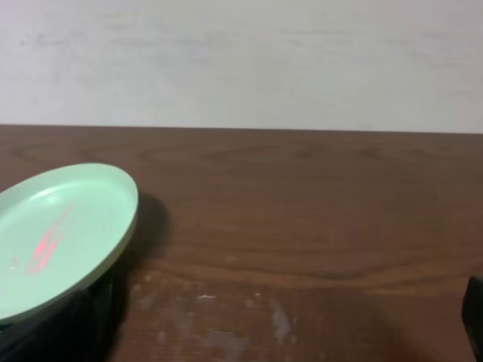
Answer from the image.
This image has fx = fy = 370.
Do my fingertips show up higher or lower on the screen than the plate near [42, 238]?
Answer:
lower
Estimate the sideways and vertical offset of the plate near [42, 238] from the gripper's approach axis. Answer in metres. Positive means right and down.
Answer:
-0.224, 0.133
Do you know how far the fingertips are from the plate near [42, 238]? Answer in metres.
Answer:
0.348
